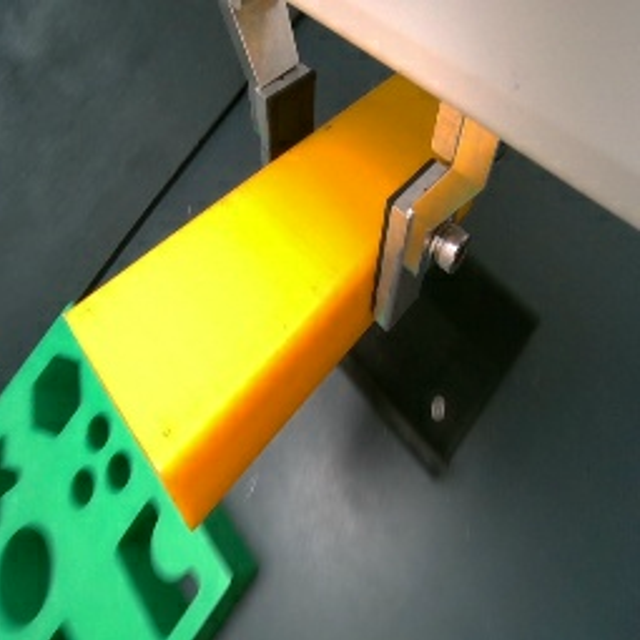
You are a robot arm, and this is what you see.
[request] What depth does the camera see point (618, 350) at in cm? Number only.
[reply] 28.0
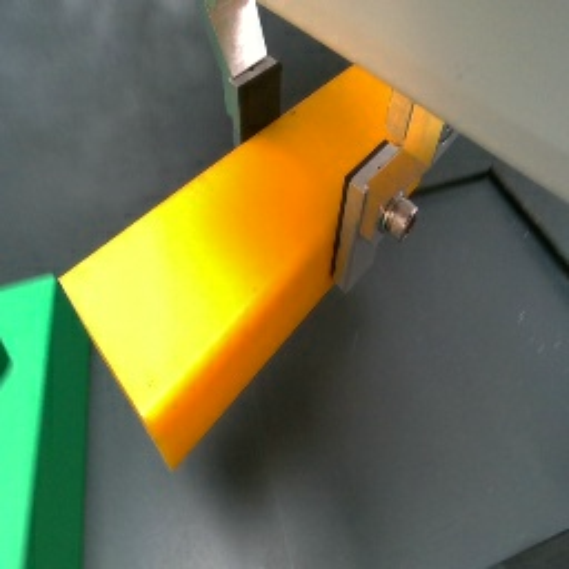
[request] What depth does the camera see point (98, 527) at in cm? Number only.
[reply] 18.6
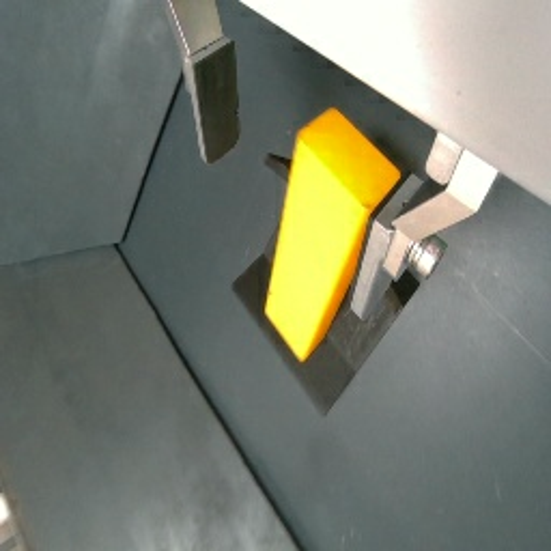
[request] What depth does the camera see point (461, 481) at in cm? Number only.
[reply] 26.0
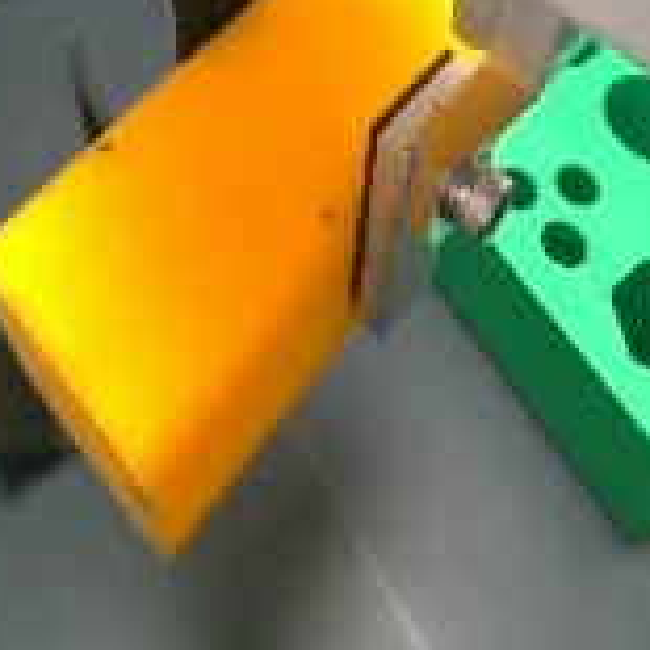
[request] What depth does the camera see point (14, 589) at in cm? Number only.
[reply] 27.7
